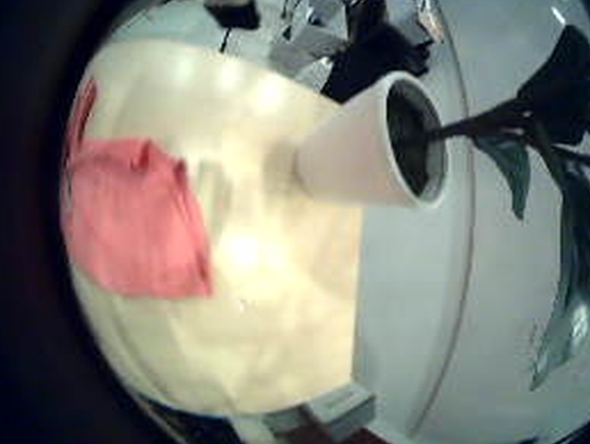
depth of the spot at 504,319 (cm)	26.7
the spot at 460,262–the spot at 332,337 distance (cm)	56.0
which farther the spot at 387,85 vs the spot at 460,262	spot at 460,262
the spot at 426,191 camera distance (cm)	19.9
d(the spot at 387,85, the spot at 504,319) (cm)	84.1
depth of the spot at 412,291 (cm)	66.3
